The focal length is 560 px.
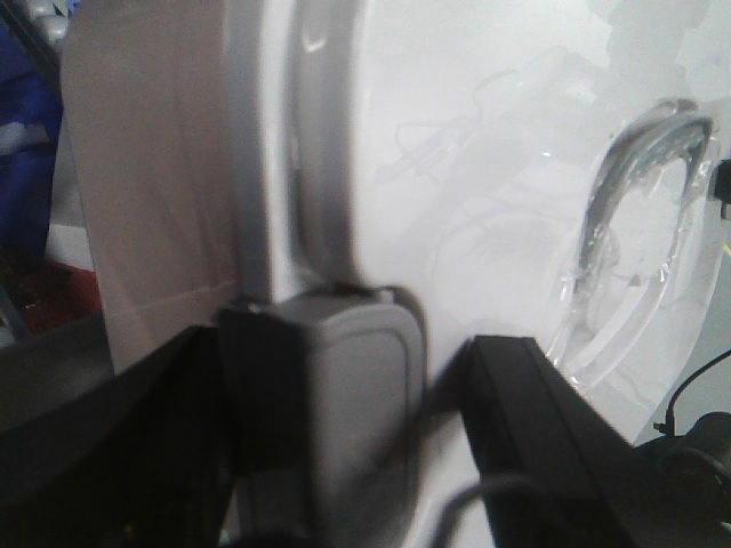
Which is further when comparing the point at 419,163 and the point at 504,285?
the point at 504,285

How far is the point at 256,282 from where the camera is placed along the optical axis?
0.088m

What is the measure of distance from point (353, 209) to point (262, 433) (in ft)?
0.131

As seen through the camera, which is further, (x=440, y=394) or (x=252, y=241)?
(x=440, y=394)

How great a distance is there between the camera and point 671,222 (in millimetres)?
216

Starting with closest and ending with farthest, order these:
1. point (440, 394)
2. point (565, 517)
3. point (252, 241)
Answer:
point (565, 517) < point (252, 241) < point (440, 394)

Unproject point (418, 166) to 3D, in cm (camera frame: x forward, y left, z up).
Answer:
(9.3, -1.1, 1.4)

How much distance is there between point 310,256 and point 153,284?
1.59 inches

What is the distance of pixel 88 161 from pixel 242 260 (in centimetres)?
4.5

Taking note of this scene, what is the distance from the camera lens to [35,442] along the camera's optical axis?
0.227 feet

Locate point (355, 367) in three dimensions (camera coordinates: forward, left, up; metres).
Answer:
(0.088, -0.001, -0.019)

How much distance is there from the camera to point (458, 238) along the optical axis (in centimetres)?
10.9

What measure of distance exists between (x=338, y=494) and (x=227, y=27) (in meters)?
0.075

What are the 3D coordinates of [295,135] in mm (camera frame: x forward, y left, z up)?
(81, 8, 16)

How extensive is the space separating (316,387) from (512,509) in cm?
3.1

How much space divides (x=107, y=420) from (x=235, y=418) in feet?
0.083

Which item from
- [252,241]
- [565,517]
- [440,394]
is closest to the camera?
[565,517]

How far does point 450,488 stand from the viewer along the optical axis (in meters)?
0.125

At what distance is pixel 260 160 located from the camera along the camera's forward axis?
0.081 m

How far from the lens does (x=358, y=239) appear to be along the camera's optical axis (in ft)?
0.284

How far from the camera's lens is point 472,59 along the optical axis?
3.79 inches

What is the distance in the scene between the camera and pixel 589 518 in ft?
0.204

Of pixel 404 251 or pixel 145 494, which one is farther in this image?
pixel 404 251
